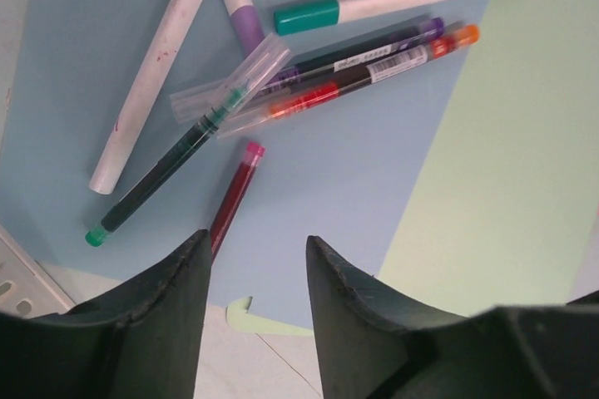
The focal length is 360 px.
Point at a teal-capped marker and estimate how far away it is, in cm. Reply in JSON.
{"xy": [269, 58], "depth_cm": 16.4}
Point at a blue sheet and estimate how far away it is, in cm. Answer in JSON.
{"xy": [332, 184], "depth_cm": 20.0}
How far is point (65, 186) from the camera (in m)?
0.188
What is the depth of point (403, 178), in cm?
20.2
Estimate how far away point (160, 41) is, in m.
0.169
